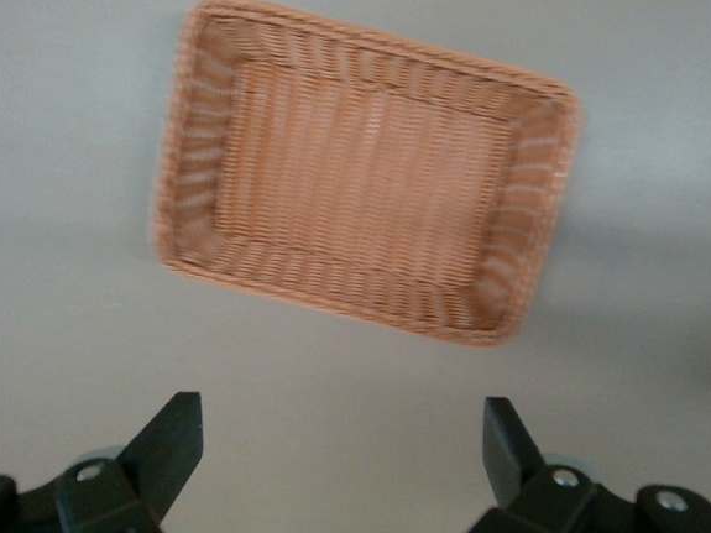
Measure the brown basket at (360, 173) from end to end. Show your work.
Real size: about 34.1 cm
Opposite edges: (169, 125), (552, 221)
Apparent size = sqrt((552 - 169)^2 + (221 - 125)^2) = 395 px
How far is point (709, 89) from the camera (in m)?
0.461
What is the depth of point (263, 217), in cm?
48.3
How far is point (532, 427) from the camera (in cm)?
52.3
